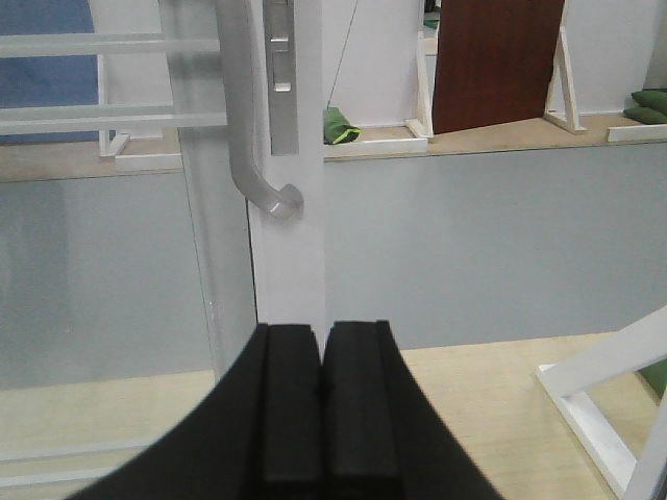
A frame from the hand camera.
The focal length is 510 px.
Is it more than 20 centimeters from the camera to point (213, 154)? Yes.
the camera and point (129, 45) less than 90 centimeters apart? Yes.
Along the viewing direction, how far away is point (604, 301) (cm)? Depth: 164.9 centimeters.
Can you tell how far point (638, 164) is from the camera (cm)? That's 264.3 centimeters.
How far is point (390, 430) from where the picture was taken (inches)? Estimated at 3.1 inches.
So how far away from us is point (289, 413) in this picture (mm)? I'd say 84 millimeters.
